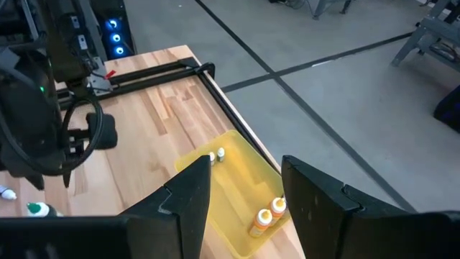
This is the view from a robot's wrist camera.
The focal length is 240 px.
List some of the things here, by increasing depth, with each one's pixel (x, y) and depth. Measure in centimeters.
1. orange bottle: [263, 219]; 44.2 cm
2. orange bottle: [277, 206]; 45.8 cm
3. yellow plastic tray: [242, 185]; 58.7 cm
4. small white bottle: [221, 152]; 59.5 cm

